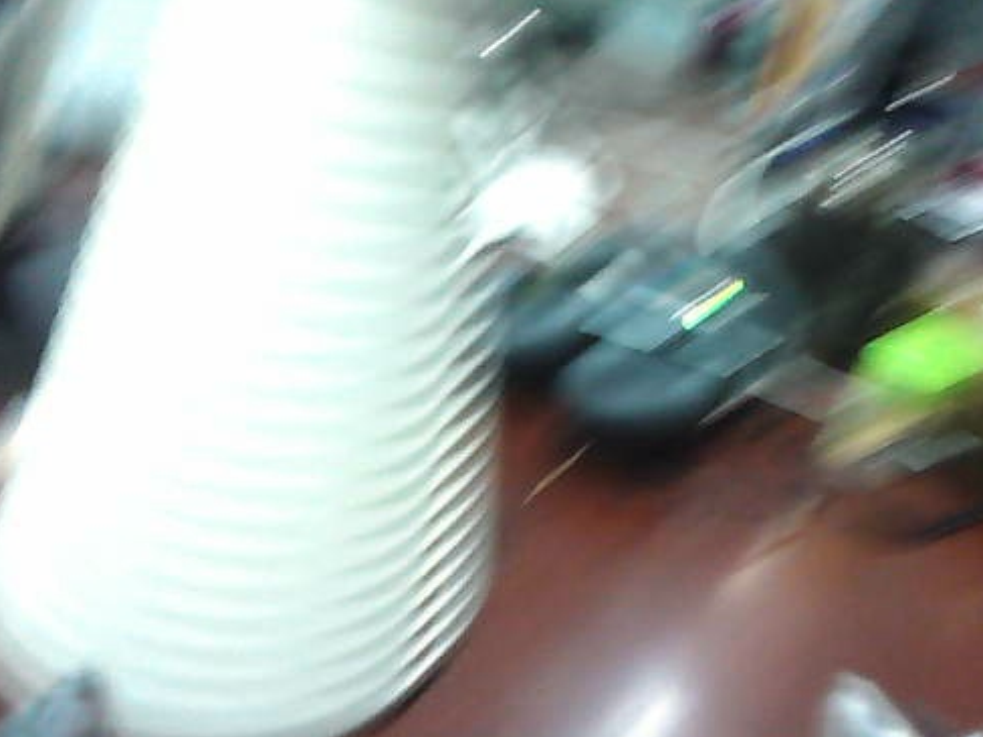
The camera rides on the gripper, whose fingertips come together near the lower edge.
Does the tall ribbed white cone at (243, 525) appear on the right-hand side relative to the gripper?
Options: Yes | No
No
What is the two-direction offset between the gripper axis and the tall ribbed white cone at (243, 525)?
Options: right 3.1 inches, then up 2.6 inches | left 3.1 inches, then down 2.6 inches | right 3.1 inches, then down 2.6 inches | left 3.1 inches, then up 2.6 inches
left 3.1 inches, then down 2.6 inches
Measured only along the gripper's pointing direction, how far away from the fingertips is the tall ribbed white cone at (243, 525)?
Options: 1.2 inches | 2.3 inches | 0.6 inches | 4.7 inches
4.7 inches
